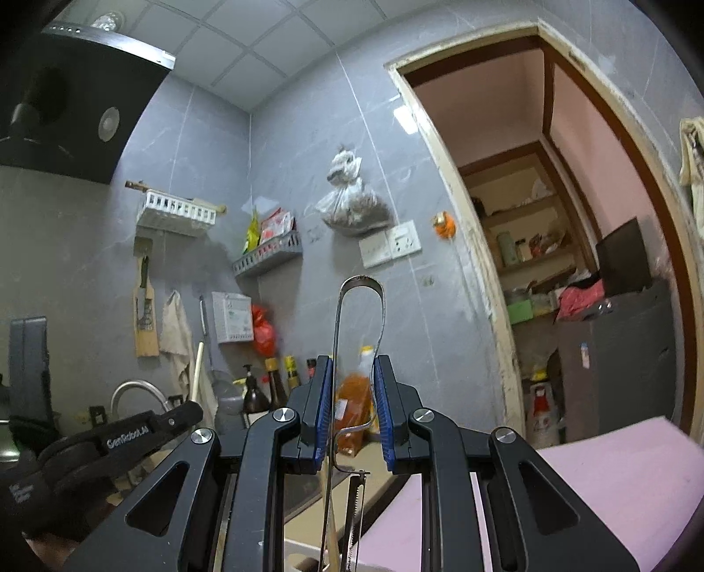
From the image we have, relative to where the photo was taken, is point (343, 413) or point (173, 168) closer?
point (343, 413)

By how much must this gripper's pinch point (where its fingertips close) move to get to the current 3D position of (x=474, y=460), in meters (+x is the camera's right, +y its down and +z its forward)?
(0.035, 0.011, -0.068)

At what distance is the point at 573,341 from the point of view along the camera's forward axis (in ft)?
2.866

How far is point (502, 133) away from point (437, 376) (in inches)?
78.67

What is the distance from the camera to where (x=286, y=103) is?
1052mm

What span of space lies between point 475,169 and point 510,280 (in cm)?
88.6

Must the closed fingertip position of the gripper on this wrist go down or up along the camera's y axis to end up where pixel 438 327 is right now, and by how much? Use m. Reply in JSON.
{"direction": "down", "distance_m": 0.047}

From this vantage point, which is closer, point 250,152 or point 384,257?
point 384,257

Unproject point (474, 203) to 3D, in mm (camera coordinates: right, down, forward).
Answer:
(937, -675, 1783)

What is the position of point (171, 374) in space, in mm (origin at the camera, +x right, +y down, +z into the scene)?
(-494, 223, 615)

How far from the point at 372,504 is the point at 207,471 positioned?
1.389ft

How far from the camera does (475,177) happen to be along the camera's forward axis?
1.810 meters

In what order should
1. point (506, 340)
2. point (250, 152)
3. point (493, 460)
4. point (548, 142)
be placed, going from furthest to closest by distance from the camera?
point (548, 142) > point (250, 152) > point (506, 340) > point (493, 460)

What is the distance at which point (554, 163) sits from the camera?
53.78 inches

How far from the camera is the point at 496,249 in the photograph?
172.2 centimetres

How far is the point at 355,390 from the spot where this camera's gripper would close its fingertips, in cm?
54.6

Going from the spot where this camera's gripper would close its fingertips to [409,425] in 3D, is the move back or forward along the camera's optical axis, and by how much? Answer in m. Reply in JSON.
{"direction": "back", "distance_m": 0.054}

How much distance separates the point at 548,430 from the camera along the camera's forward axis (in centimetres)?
108.3

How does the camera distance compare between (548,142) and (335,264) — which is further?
(548,142)

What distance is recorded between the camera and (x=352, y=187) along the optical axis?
2.363 ft

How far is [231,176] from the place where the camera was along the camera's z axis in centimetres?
101.0

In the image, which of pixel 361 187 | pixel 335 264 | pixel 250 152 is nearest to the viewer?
pixel 361 187

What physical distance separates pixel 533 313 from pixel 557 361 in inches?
16.15

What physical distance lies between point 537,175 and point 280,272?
1.983 m

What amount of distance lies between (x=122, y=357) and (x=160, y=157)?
0.700m

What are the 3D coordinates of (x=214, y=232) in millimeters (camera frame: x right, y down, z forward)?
(-489, -224, 883)

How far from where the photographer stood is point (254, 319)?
871mm
